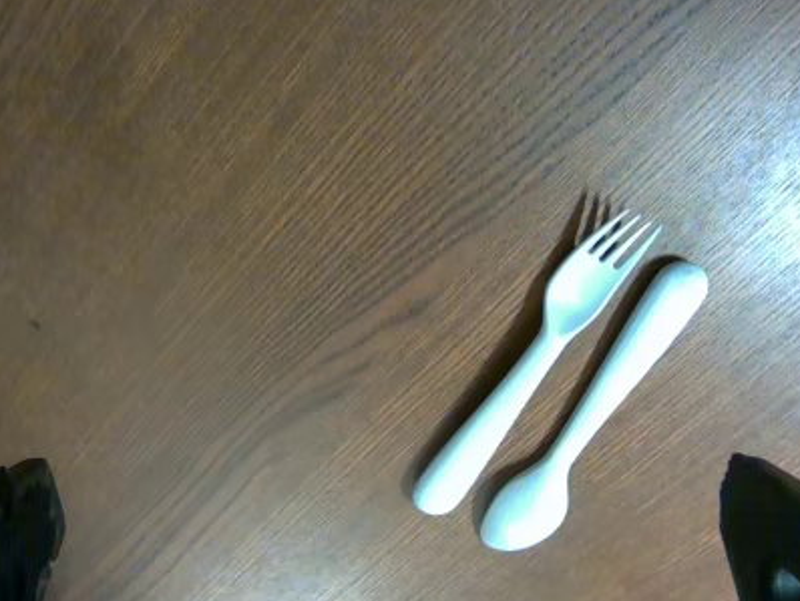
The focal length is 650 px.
Q1. How far past the fingertips, in the pointing direction, is the white fork near (583, 286) in cm? Digits only.
A1. 15.6

Q2. For the fingers to point straight at the white spoon near (529, 503), how much horizontal and vertical travel is needed in cm?
A2. right by 6.9 / down by 15.0

Q3. Which way is the white fork near (583, 286) from the gripper, left or right?
A3. right

Q4. What advance is still needed to bring the fingertips level with the white spoon near (529, 503) in cm? Digits only.
A4. 14.8

